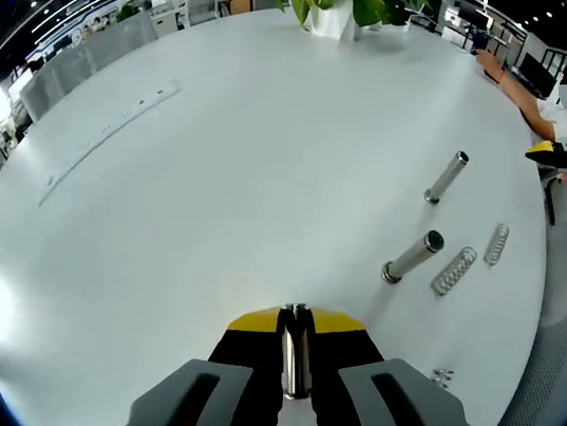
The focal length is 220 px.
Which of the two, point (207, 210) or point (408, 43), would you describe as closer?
point (207, 210)

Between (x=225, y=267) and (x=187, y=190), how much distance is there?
0.079 metres

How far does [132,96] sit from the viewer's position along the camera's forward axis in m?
0.289

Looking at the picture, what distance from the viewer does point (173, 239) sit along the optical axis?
156 mm

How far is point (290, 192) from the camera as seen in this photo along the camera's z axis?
0.584 ft

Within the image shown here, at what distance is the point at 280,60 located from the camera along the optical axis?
32.4 cm

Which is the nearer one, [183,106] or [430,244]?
[430,244]

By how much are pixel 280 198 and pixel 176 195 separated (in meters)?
0.090

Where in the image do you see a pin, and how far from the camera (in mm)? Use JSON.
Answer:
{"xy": [296, 358], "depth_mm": 103}

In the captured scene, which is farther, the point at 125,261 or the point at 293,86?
the point at 293,86

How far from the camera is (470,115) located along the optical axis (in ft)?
0.894

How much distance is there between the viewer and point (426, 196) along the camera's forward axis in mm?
175

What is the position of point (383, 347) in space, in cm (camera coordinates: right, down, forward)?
(6.5, 8.8, 11.6)

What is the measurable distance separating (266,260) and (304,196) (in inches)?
2.36

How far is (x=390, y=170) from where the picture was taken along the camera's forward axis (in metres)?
0.192

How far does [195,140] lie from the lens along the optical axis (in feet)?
0.700

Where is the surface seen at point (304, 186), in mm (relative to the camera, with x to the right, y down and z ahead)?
(17, -22, 181)

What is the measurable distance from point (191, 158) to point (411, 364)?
0.252m
